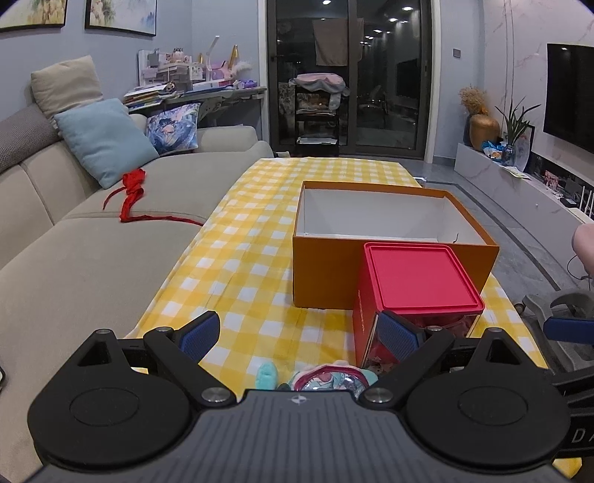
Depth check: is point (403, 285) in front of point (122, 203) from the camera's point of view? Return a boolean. True
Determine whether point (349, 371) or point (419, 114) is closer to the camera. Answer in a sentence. In the depth comparison of point (349, 371) and point (419, 114), the closer one is point (349, 371).
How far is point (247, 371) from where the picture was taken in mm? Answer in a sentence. In this image, the depth of point (247, 371) is roughly 300 millimeters.
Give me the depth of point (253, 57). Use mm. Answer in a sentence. The range from the camera to point (253, 57) is 2181 millimeters.
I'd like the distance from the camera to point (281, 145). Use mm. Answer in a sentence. The camera is separated from point (281, 145) by 2719 millimeters.
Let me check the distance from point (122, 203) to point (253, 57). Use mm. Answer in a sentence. Measured in 3D, the distance from point (122, 203) to point (253, 57) is 2241 millimeters.
